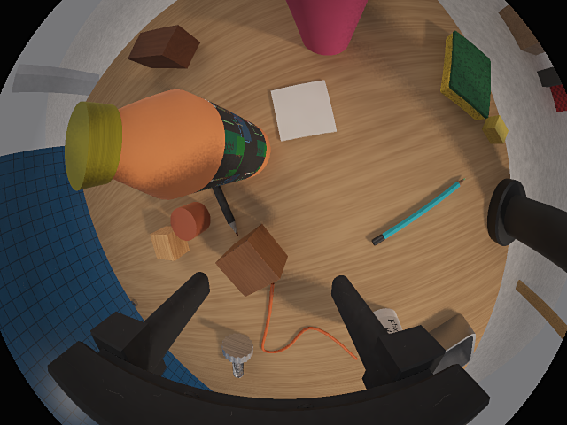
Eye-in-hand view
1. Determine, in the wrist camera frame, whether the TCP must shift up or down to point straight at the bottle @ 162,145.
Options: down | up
up
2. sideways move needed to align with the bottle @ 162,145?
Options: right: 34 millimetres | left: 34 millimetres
left: 34 millimetres
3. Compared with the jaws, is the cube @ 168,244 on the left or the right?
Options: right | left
left
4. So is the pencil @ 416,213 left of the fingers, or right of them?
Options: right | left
right
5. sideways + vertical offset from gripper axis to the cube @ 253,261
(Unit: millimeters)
left: 15 millimetres, up: 13 millimetres
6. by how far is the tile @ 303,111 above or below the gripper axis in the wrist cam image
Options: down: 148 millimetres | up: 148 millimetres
up: 148 millimetres
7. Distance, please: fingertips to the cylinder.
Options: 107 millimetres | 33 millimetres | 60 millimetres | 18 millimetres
107 millimetres
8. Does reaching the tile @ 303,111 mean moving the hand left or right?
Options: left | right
right
